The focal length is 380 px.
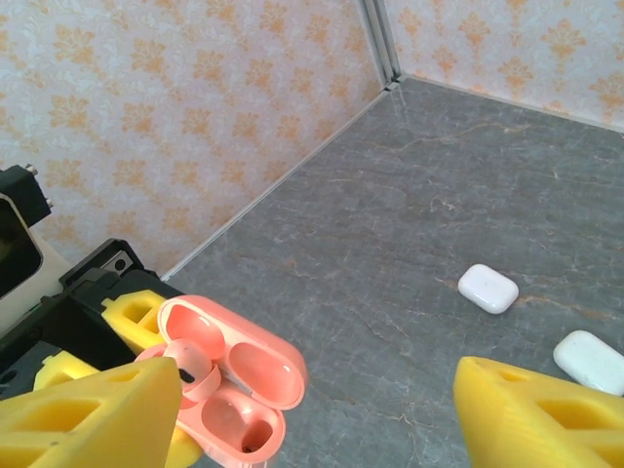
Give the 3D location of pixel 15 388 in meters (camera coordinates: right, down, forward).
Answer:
(-0.109, 0.057, 0.137)

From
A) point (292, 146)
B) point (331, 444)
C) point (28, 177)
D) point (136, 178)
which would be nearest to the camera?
point (28, 177)

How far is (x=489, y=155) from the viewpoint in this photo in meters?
0.564

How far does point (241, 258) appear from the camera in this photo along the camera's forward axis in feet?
2.095

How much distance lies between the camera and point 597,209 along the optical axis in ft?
1.472

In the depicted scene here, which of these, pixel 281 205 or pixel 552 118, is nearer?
pixel 552 118

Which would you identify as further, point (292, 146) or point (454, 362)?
point (292, 146)

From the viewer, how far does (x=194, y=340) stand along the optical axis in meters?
0.140

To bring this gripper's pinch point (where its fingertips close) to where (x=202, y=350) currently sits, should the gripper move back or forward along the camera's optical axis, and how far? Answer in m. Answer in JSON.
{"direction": "forward", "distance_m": 0.043}

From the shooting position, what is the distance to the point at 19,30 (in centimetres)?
48.6

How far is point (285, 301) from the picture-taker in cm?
54.6

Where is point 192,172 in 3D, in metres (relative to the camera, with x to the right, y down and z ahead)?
(-0.229, -0.109, 0.706)

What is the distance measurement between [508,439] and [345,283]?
0.456m

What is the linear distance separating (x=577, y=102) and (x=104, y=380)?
2.199 feet

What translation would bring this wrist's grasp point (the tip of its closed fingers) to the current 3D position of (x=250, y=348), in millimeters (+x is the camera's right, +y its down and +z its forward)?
(-23, 5, 37)

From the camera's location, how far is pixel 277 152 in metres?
0.788

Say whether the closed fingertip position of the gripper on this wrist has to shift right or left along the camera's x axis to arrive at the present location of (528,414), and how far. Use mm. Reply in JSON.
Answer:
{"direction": "right", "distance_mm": 36}

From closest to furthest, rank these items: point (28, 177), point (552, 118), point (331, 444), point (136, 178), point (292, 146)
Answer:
point (28, 177) < point (331, 444) < point (552, 118) < point (136, 178) < point (292, 146)

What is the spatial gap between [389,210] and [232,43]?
38.5 cm

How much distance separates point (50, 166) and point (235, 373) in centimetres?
59.7

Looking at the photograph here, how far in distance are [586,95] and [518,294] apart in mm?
328

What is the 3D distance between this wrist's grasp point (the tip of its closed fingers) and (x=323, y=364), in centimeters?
39.3

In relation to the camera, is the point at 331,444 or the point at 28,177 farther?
the point at 331,444

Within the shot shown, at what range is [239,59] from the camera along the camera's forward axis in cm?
65.8

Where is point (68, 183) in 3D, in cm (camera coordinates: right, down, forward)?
(-39.1, -7.4, 59.8)

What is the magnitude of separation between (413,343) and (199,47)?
1.805 feet

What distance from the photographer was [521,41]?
555mm
